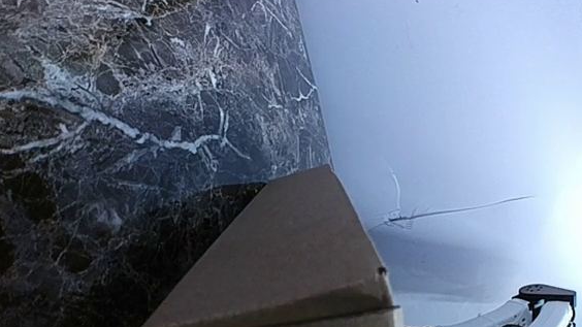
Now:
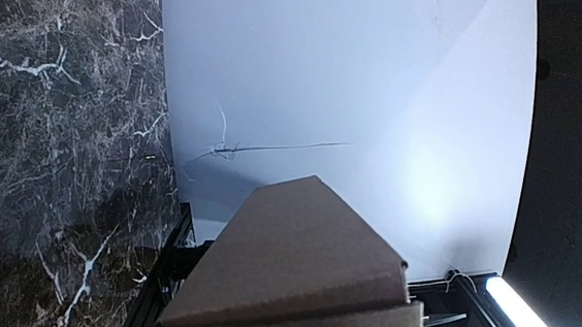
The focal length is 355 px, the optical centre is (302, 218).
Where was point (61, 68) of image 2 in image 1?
[225, 140]
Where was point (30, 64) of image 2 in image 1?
[184, 137]
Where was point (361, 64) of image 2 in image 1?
[535, 103]
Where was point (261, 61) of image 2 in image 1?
[430, 113]
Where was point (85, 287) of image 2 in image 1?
out of view
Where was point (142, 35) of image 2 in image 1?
[301, 94]
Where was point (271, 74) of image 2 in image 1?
[443, 127]
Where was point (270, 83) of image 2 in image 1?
[444, 136]
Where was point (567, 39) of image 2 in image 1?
out of view
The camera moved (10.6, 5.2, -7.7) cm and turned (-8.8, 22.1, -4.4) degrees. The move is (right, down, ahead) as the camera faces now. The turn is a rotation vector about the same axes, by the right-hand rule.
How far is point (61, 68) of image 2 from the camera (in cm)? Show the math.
Match in image 1: (225, 140)
Lens distortion: too large to triangulate
Depth by eye: about 28.3 cm
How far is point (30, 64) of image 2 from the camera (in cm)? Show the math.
Match in image 1: (184, 137)
Lens distortion: too large to triangulate
Depth by eye: about 23.1 cm
